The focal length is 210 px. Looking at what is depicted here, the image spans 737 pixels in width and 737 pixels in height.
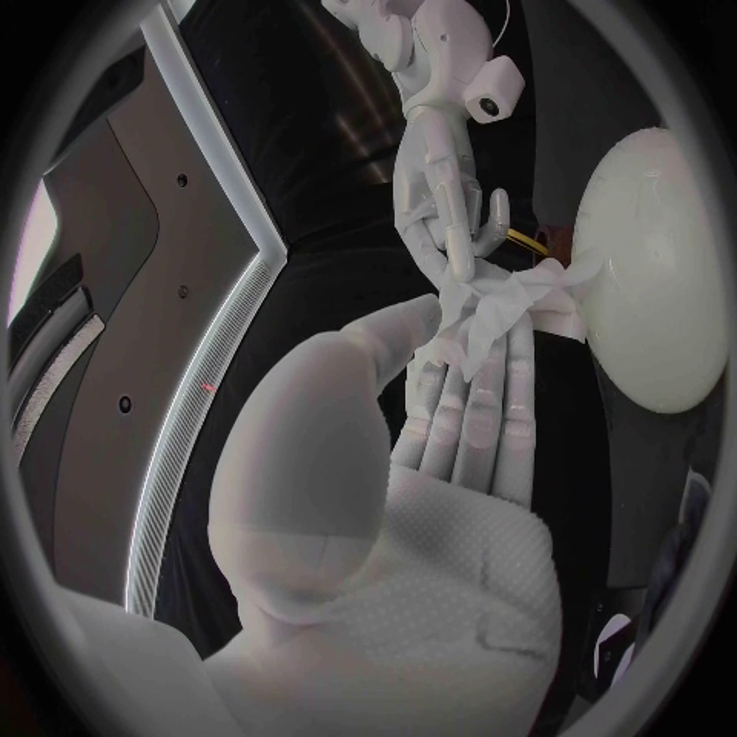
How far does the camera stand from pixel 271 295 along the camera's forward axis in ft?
4.359

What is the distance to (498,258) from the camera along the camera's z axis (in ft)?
2.564

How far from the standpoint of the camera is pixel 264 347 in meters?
1.110

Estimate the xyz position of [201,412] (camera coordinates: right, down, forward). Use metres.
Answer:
(-1.094, 0.213, 1.082)

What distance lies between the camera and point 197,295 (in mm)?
973

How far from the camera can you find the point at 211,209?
901mm

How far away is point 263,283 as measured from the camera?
4.405 ft

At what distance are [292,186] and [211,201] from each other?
0.531 metres

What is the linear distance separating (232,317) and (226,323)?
5.5 cm

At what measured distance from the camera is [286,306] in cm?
118.5

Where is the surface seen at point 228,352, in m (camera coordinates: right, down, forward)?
(-0.950, -0.101, 1.198)

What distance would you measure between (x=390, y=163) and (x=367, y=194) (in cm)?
21.2

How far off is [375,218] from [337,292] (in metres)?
0.483

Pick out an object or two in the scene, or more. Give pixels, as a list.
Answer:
- mask (499, 306)
- balloon (653, 275)

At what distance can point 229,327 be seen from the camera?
1.184 m
